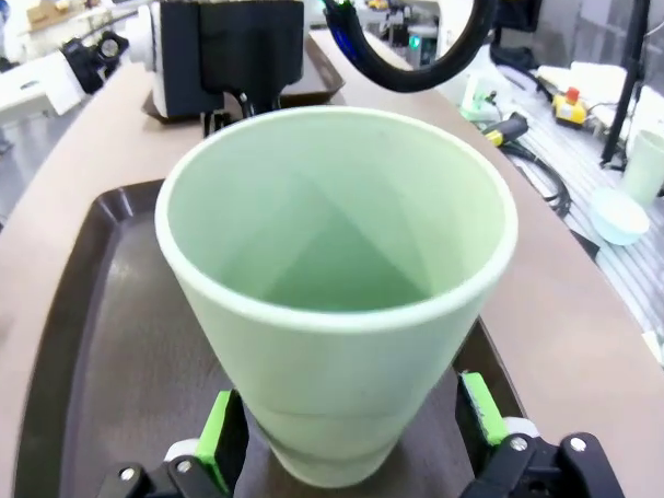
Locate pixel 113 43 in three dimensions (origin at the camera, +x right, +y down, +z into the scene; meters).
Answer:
(-0.106, -0.101, 0.155)

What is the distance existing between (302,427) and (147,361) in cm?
17.2

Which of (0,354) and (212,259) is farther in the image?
(0,354)

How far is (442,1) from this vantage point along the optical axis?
745 mm

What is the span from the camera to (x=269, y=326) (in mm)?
64

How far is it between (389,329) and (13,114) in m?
1.249

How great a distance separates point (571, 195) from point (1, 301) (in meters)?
0.838

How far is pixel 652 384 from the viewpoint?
0.214 meters

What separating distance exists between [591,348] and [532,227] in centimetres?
13.6

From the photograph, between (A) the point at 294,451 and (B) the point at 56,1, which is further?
(B) the point at 56,1

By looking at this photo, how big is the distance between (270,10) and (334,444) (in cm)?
18.6

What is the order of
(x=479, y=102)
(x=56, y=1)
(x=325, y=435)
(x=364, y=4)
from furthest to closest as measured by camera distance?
(x=56, y=1) → (x=364, y=4) → (x=479, y=102) → (x=325, y=435)

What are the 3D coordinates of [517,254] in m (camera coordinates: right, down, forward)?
(0.159, 0.004, 0.315)

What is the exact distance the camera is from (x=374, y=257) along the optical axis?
0.133 m

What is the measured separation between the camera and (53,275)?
0.963 ft

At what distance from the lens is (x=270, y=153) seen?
11.2 centimetres

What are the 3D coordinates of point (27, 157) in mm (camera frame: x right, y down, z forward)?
(-2442, -752, 2470)

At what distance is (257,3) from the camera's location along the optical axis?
0.161 meters

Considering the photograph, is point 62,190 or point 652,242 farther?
point 652,242

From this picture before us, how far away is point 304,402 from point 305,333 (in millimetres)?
34

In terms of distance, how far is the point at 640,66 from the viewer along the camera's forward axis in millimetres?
444

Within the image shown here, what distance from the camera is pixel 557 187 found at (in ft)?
2.110

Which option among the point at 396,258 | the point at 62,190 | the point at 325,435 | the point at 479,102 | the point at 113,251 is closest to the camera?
the point at 325,435
